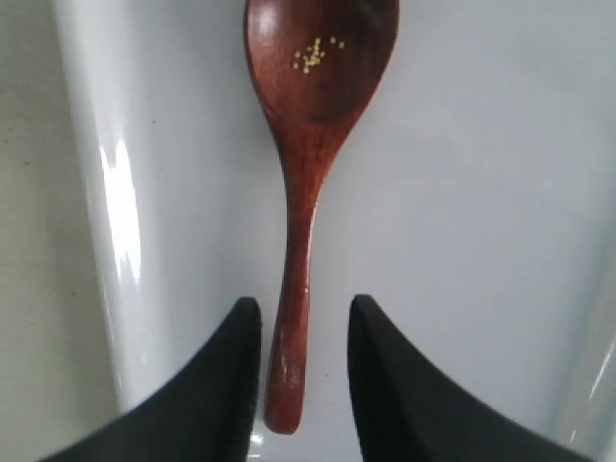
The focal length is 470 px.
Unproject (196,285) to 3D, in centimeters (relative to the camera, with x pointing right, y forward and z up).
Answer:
(-4.0, 17.5, -2.7)

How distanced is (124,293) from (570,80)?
0.163m

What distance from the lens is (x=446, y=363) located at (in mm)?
184

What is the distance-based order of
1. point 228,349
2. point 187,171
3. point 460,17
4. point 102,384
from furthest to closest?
point 102,384
point 187,171
point 460,17
point 228,349

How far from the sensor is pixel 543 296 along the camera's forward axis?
17.2cm

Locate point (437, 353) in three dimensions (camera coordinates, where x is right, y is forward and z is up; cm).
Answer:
(5.1, 18.3, -5.5)

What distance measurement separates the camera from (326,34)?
0.402 feet

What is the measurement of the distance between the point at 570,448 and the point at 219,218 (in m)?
0.171

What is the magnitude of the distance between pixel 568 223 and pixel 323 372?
4.10 inches

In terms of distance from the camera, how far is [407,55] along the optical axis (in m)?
0.142

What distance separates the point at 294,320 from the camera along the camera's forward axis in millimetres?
146

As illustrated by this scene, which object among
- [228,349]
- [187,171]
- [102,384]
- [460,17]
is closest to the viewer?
[228,349]

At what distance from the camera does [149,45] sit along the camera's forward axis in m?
0.143

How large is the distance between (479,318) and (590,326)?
0.132ft

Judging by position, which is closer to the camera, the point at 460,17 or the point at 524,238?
the point at 460,17

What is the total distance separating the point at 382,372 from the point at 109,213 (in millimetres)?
113

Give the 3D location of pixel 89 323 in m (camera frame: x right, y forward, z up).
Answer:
(-0.082, 0.183, -0.043)

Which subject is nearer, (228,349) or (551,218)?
(228,349)

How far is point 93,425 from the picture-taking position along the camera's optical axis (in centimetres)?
20.2

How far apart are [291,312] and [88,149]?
82 millimetres

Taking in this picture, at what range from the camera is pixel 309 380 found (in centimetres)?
19.0

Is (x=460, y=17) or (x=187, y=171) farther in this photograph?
(x=187, y=171)

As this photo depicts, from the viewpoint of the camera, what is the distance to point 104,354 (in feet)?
0.617
